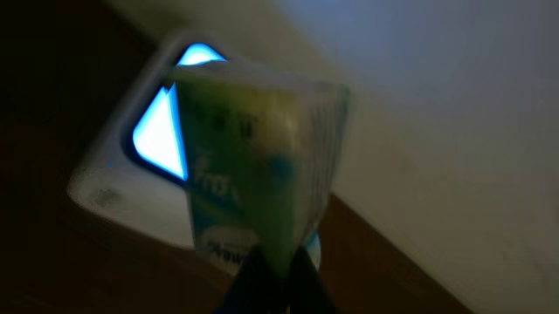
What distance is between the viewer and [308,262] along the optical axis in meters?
0.078

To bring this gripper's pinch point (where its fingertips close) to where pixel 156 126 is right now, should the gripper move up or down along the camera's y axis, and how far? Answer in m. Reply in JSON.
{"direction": "up", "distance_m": 0.051}

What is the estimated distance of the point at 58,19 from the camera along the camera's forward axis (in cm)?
19.6

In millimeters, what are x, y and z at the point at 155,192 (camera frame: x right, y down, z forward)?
(-64, 19, 149)

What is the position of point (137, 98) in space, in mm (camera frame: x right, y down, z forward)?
(-74, -31, 149)

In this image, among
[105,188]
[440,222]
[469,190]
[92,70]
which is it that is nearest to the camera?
[105,188]

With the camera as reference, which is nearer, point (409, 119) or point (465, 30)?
point (465, 30)

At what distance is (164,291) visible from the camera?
19.5 cm

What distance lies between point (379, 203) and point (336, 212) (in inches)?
1.89

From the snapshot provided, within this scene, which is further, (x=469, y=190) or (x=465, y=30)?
(x=469, y=190)

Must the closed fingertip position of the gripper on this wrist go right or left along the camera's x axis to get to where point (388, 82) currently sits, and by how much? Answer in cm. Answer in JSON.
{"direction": "right", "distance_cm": 7.7}

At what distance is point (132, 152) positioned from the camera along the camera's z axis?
0.144m

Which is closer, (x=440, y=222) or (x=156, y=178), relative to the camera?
(x=156, y=178)

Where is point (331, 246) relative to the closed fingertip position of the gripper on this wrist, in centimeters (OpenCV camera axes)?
(5.9, 6.3, 21.1)

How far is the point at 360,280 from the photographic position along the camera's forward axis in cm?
32.2

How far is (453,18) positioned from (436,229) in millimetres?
225

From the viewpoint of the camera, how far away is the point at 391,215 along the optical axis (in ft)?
1.023

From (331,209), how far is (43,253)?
0.251 m

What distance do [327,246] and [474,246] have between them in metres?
0.154

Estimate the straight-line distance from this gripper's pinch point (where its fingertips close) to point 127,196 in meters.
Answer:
0.097

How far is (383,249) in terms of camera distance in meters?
0.361

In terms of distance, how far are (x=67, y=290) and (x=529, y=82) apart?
29.3cm

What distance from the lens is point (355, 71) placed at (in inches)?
7.76

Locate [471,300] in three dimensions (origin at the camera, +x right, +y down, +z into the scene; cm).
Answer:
(27.3, 20.3, 39.3)

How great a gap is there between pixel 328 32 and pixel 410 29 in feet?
0.161

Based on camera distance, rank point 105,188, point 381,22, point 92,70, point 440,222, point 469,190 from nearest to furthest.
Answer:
point 105,188 < point 381,22 < point 92,70 < point 469,190 < point 440,222

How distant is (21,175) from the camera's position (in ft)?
0.534
